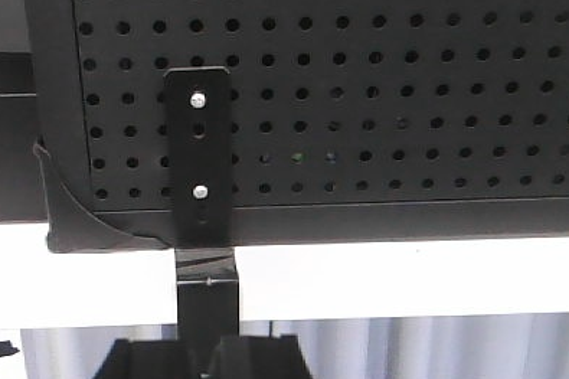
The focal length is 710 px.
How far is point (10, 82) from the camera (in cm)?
37.2
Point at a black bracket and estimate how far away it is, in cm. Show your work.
Position in the image: (199, 120)
Edges: (196, 69), (208, 359)
Span in the image = sqrt((208 - 196)^2 + (359 - 69)^2) = 290 px
Real span ≈ 13.8 cm
Depth = focal length * real span / span in the image = 710 * 13.8 / 290 = 33.8 cm
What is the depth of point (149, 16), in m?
0.308
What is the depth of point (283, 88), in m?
0.324
